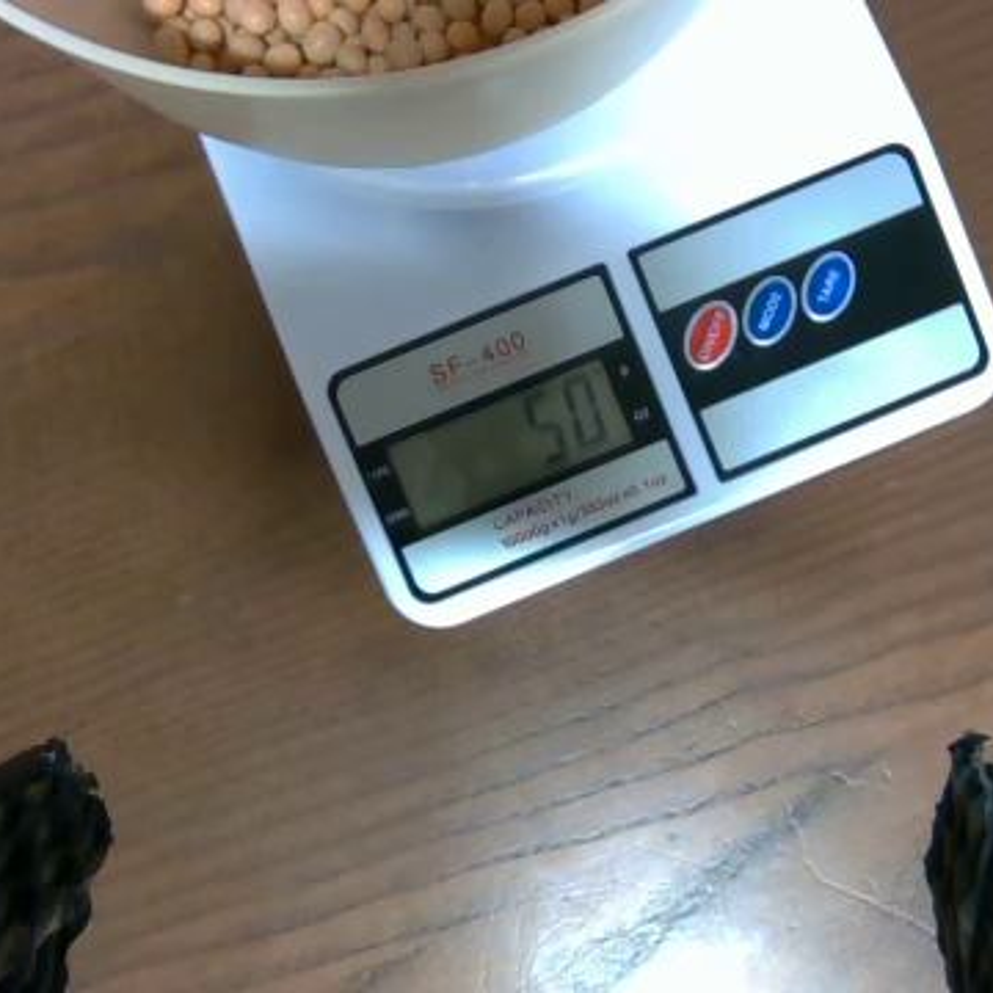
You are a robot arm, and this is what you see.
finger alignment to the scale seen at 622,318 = 2.2 cm to the right; 2.0 cm up
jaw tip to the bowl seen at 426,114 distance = 9.7 cm
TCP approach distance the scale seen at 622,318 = 12.5 cm
